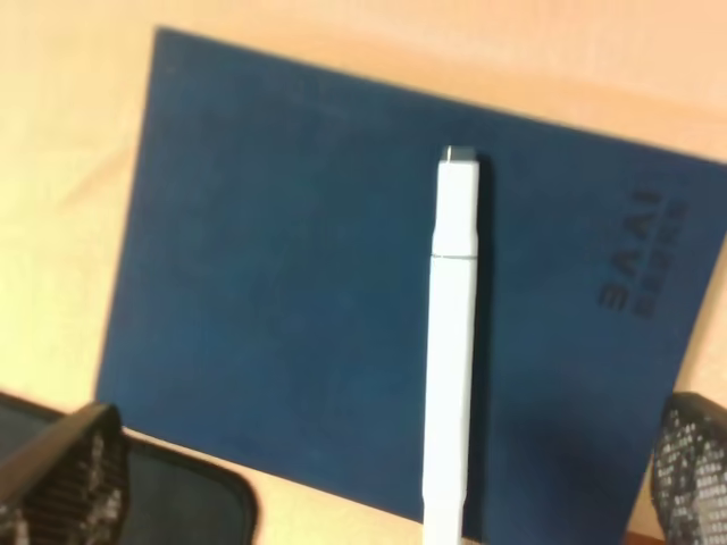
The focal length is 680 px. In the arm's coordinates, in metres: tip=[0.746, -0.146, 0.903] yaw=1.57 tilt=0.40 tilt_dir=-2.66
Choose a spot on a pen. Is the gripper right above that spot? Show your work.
Pen: pixel (452, 341)
Spot straight below the gripper: (439, 352)
Error right in the image ~ 0.004 m
Error up in the image ~ 0.004 m
Image right, in the arm's axes = (cos(yaw), sin(yaw)) = (cos(1.57), sin(1.57)) = (0.001, 1.000)
Image up, in the arm's axes = (-sin(yaw), cos(yaw)) = (-1.000, 0.001)
Move = error right * image right + error up * image up = 0.004 * (0.001, 1.000) + 0.004 * (-1.000, 0.001) = (-0.004, 0.004) m
Target = tip + move = (0.746, -0.146) + (-0.004, 0.004) = (0.742, -0.142) m
Length of the move = sqrt((-0.004)**2 + 0.004**2) = 0.006 m
Lined up (within 0.02 m)? 0.006 < 0.02, so yes
